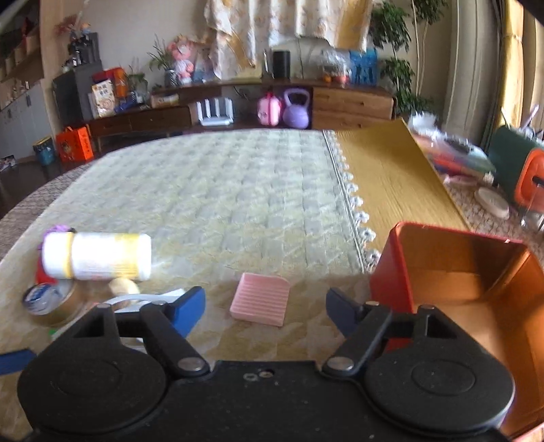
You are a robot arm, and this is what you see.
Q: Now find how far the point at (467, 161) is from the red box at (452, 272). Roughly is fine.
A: My estimate is 0.31 m.
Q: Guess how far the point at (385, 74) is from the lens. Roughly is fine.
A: Depth: 1.31 m.
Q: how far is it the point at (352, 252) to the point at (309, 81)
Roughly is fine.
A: 1.55 m
